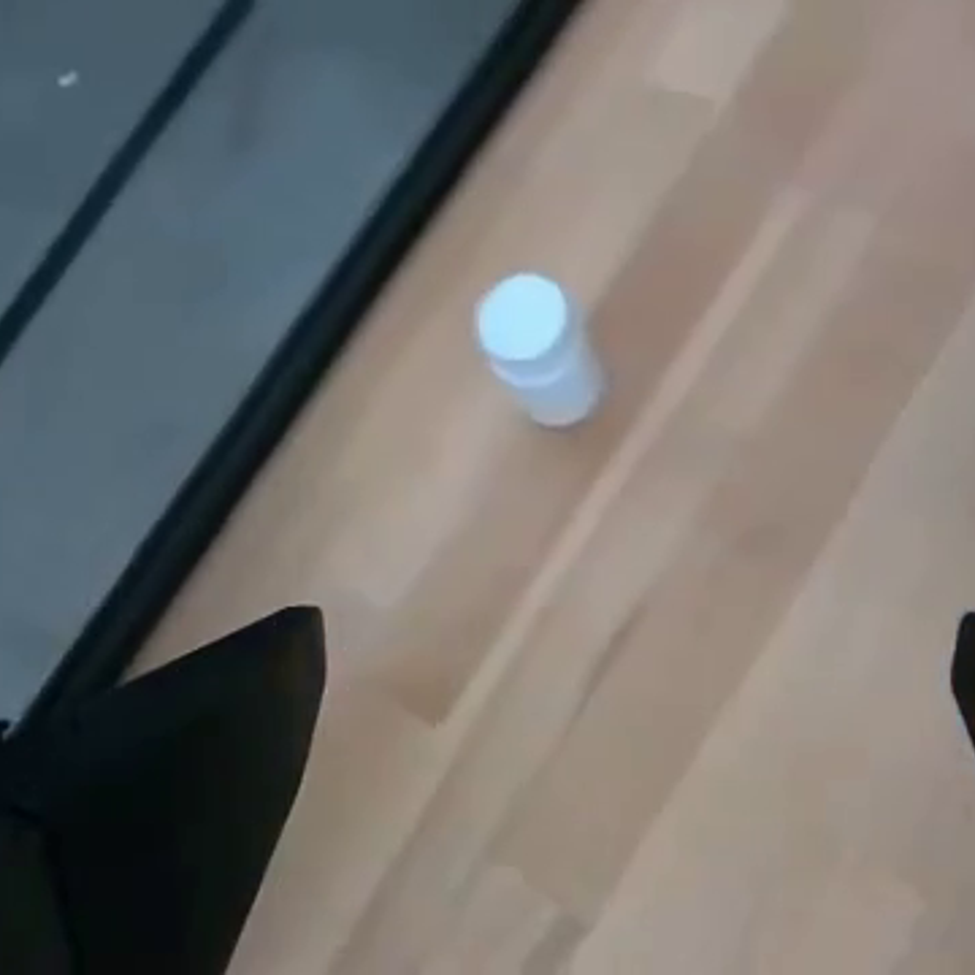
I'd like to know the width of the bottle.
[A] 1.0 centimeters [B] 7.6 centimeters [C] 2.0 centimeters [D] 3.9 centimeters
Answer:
[D] 3.9 centimeters
